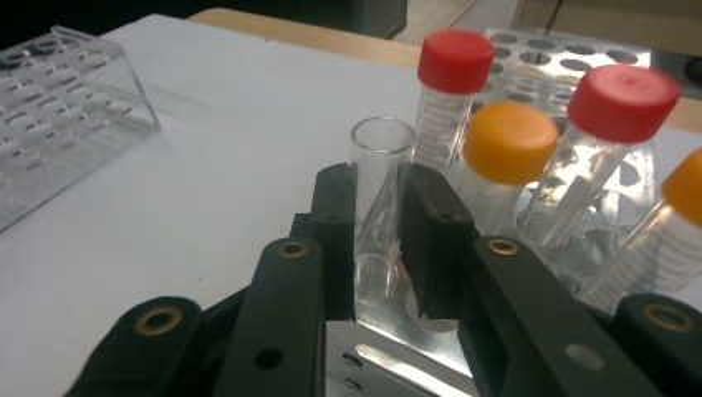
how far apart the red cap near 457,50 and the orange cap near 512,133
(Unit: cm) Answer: 3.2
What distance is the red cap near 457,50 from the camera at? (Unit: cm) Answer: 10.1
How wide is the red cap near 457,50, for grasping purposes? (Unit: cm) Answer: 2.0
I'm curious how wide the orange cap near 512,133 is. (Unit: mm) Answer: 20
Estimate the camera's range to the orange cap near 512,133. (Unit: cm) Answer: 8.4
